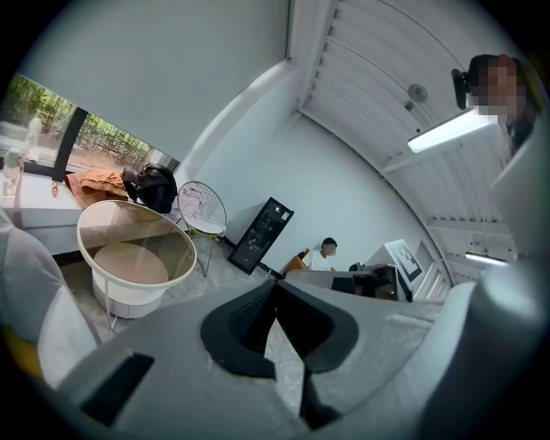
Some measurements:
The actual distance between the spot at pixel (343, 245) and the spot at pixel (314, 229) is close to 0.64 m.
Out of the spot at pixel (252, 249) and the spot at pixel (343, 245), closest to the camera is the spot at pixel (252, 249).
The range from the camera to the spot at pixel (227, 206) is 2.08 m.
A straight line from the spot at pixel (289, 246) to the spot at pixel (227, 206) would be 1.22 m long.
